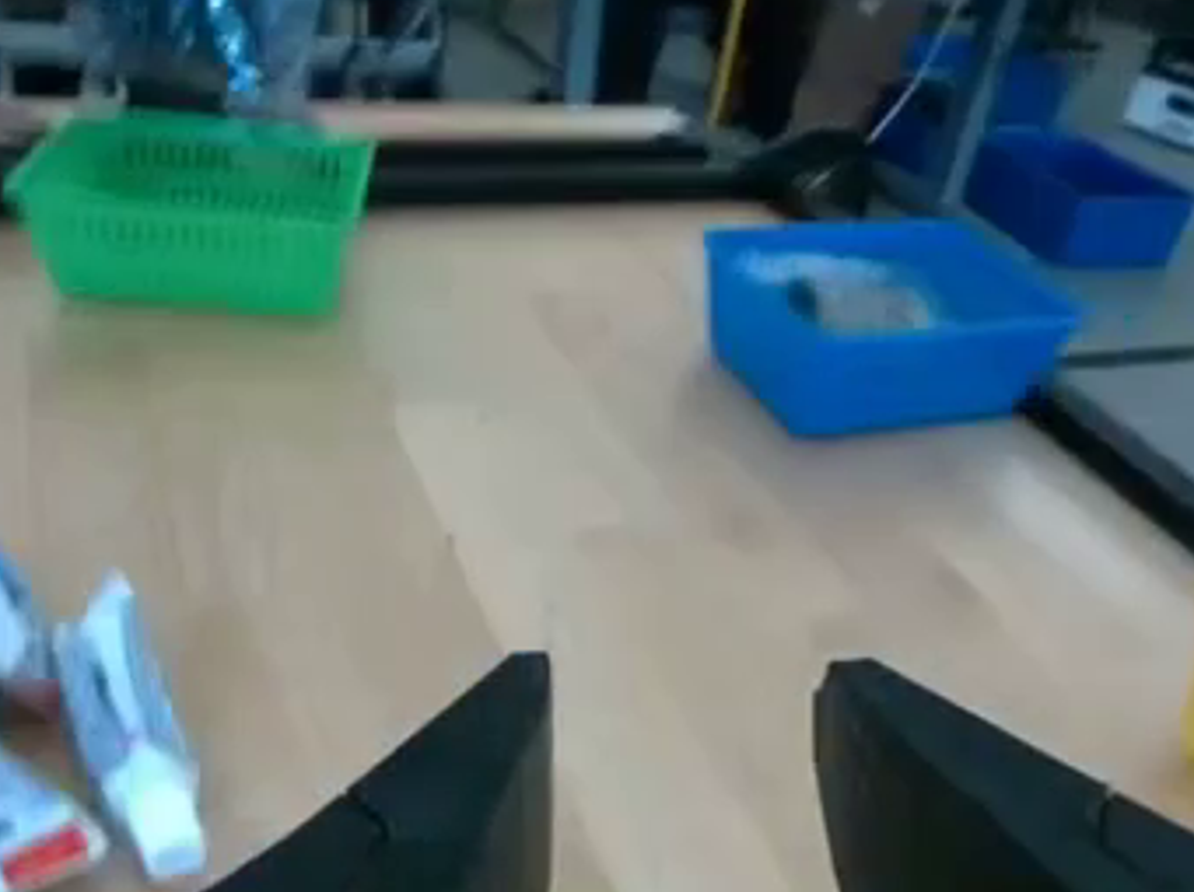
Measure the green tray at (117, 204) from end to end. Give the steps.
Physical size ~ 14.5 cm
Opposite edges: (8, 193), (356, 228)
Size in the image = sqrt((356 - 8)**2 + (228 - 193)**2) = 350 px
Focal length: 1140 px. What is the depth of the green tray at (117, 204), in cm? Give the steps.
Distance from the camera = focal length * physical size / size in the image = 1140 * 14.5 / 350 = 47.2 cm
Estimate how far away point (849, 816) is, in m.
0.10
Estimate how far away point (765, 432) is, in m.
0.50
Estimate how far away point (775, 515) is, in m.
0.45
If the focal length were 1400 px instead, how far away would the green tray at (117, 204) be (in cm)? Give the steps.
Distance from the camera = focal length * physical size / size in the image = 1400 * 14.5 / 350 = 58.0 cm
